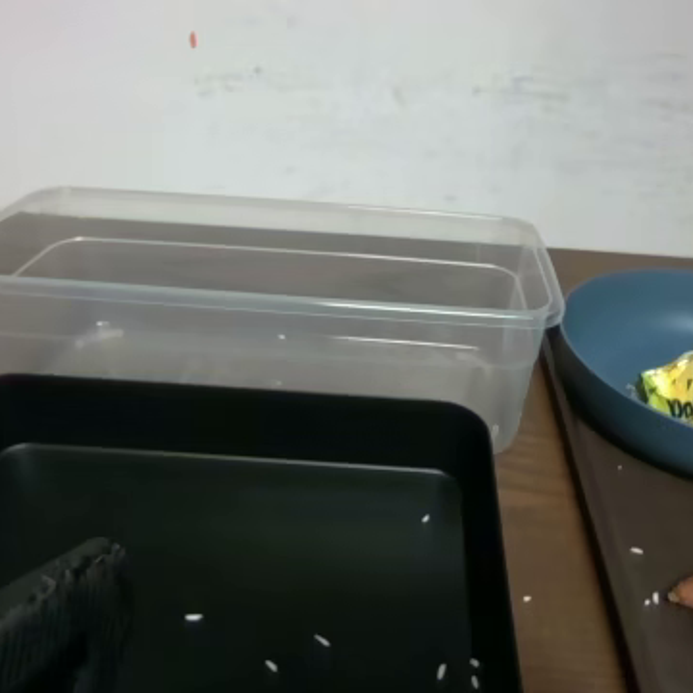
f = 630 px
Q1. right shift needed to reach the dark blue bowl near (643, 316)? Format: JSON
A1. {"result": true}

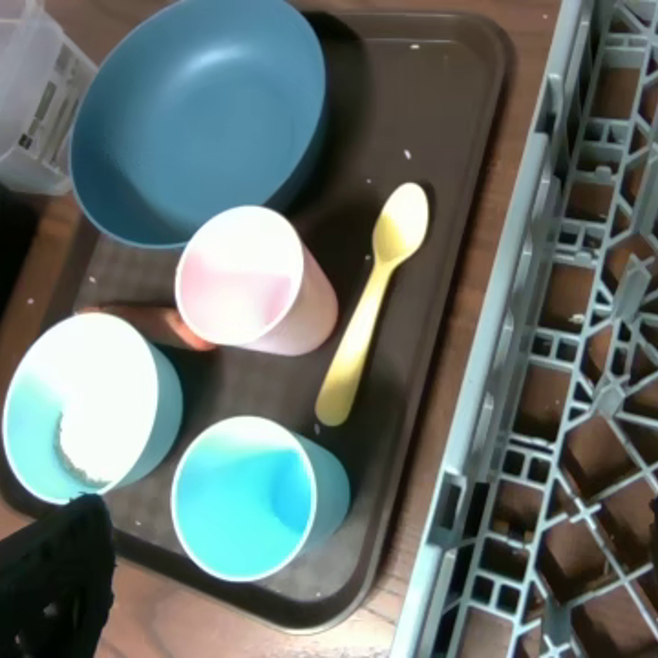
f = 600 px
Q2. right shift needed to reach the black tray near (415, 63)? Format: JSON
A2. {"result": true}

